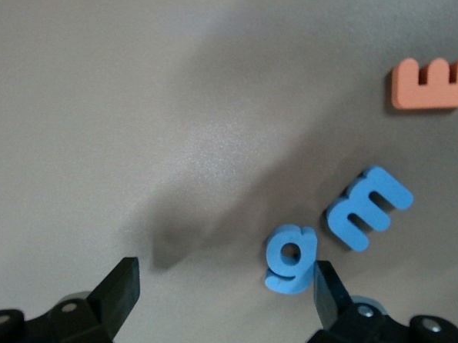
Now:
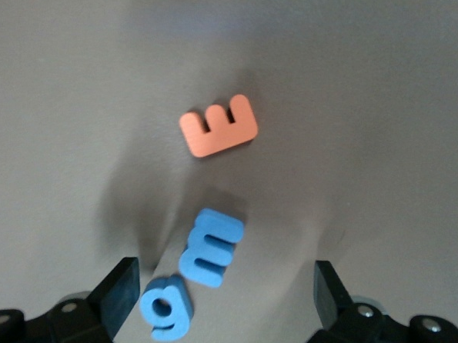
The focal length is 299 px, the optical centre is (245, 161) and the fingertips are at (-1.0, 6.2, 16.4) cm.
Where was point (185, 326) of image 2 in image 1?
[306, 282]
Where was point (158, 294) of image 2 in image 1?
[293, 238]
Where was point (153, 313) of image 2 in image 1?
[279, 257]
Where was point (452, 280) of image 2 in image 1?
out of view
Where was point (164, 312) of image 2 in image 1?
[289, 259]
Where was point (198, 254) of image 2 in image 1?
[355, 208]
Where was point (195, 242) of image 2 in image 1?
[359, 195]
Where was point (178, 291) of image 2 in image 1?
[315, 242]
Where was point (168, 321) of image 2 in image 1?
[290, 271]
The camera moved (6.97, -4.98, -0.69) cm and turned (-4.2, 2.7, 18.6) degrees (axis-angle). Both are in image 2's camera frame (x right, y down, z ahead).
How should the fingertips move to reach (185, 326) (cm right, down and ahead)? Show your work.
Match in image 1: (306, 282)
Lens distortion: small
Corrected for the turn = (306, 282) rotated by (4.2, -2.7, -18.6) degrees = (321, 234)
Shift in x = 321 - 185 = 136 px
Pixels from centre = 321 - 245 = 76 px
Depth = (focal length * move right - pixels from centre * move ahead) / shift = (299 * 6.97 - 76 * (-0.69)) / 136 = (2084.03 - (-52.44)) / 136 = 2136.47 / 136 = 15.7 cm
Right of the camera = (x - centre x) * depth / focal length = (185 - 245) * 15.7 / 299 = -3.2 cm
Down from the camera = (y - centre y) * depth / focal length = (326 - 161) * 15.7 / 299 = 8.7 cm
From the fingertips = (right, down, depth) - fingertips = (-3.2, 8.7, 15.7) - (-1.0, 6.2, 16.4) = (-2.2, 2.5, -0.7) cm
Between the fingers? no
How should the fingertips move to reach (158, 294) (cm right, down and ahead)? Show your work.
Match in image 1: (293, 238)
Lens distortion: small
Corrected for the turn = (293, 238) rotated by (4.2, -2.7, -18.6) degrees = (296, 198)
Shift in x = 296 - 158 = 138 px
Pixels from centre = 296 - 245 = 51 px
Depth = (focal length * move right - pixels from centre * move ahead) / shift = (299 * 6.97 - 51 * (-0.69)) / 138 = (2084.03 - (-35.19)) / 138 = 2119.22 / 138 = 15.4 cm
Right of the camera = (x - centre x) * depth / focal length = (158 - 245) * 15.4 / 299 = -4.5 cm
Down from the camera = (y - centre y) * depth / focal length = (294 - 161) * 15.4 / 299 = 6.9 cm
From the fingertips = (right, down, depth) - fingertips = (-4.5, 6.9, 15.4) - (-1.0, 6.2, 16.4) = (-3.5, 0.7, -1.0) cm
Between the fingers? maybe
